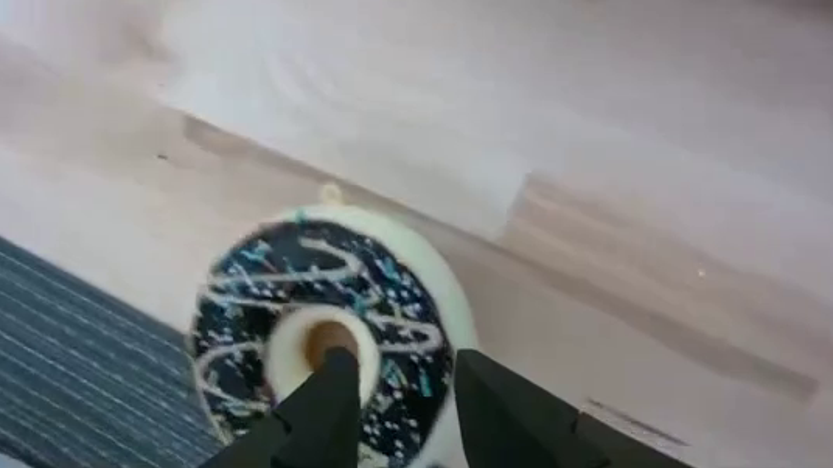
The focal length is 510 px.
Prompt: How far apart are the jaw tips and the donut? (in millimetres)
Response: approx. 35 millimetres

